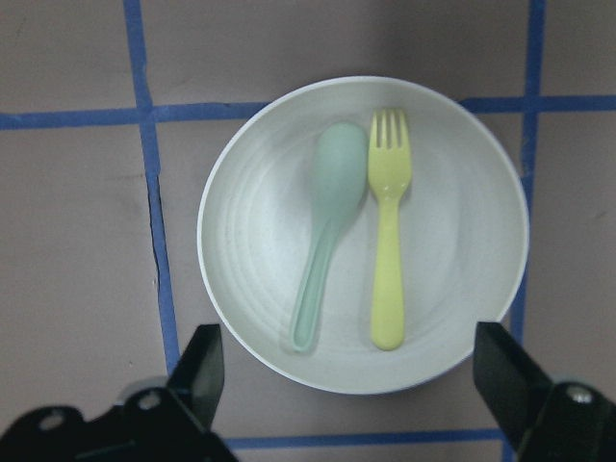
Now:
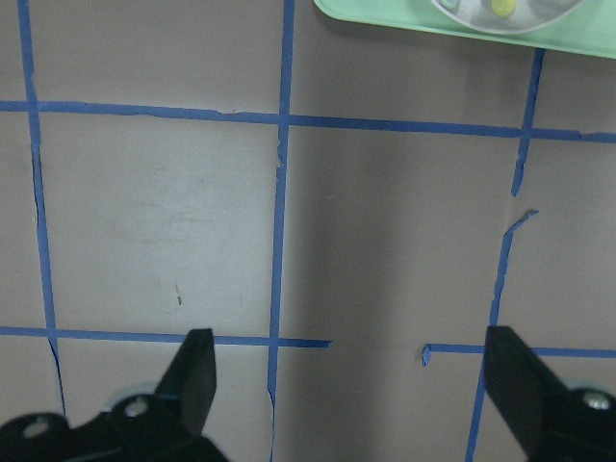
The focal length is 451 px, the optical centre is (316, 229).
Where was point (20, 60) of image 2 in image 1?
[125, 44]
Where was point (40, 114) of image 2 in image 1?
[158, 125]
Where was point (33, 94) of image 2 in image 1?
[146, 97]
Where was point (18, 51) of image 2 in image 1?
[122, 31]
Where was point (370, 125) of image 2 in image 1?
out of view
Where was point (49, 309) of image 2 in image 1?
hidden
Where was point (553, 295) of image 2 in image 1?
out of view
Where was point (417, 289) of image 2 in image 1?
out of view
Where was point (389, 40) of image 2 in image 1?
out of view
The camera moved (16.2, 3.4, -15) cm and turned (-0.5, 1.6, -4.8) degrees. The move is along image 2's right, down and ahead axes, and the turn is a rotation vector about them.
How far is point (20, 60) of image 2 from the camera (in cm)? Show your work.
Match in image 1: (125, 44)
Lens distortion: small
Corrected for the turn = (125, 44) rotated by (0.5, -1.6, 4.8) degrees = (126, 21)
Disparity in x = 126 - 20 = 106 px
Pixels from centre = 126 - 316 = -190 px
Depth = (focal length * move right - pixels from centre * move ahead) / disparity = (451 * 16.2 - (-190) * (-15)) / 106 = (7306.2 - 2850) / 106 = 4456.2 / 106 = 42.0 cm
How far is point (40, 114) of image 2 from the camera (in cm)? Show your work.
Match in image 1: (158, 125)
Lens distortion: small
Corrected for the turn = (158, 125) rotated by (0.5, -1.6, 4.8) degrees = (153, 106)
Disparity in x = 153 - 40 = 113 px
Pixels from centre = 153 - 316 = -163 px
Depth = (focal length * move right - pixels from centre * move ahead) / disparity = (451 * 16.2 - (-163) * (-15)) / 113 = (7306.2 - 2445) / 113 = 4861.2 / 113 = 43.0 cm
